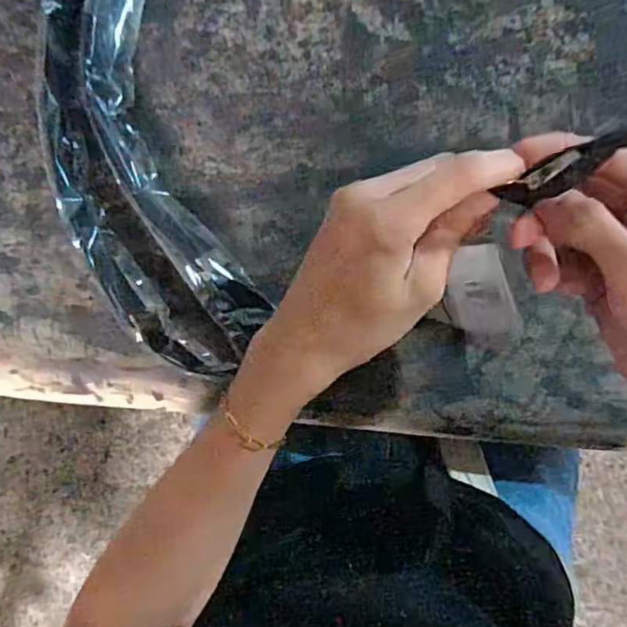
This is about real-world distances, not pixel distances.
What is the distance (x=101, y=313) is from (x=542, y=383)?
31.2 cm

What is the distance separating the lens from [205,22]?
16.97 inches

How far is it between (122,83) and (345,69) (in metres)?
0.16

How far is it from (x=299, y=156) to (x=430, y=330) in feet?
0.51

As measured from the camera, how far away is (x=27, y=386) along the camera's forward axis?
0.42 meters

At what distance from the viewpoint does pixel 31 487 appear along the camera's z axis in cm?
117.2

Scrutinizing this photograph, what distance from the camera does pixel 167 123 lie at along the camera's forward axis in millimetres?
423

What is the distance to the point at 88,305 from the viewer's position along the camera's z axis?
16.15 inches

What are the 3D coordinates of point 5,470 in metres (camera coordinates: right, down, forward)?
(-0.656, 0.336, 1.169)

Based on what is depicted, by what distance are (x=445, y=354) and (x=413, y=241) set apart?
0.16m

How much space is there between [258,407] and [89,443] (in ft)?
3.31

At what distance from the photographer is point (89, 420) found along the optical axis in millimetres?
1176

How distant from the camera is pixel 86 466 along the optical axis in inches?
46.26

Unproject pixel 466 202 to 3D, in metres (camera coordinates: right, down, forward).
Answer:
(0.069, -0.050, 0.275)

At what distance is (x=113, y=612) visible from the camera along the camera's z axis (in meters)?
0.31

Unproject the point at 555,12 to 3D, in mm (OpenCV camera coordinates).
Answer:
(164, -205, 425)

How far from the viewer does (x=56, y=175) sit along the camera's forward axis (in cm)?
38.7

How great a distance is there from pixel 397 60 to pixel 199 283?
0.690 ft
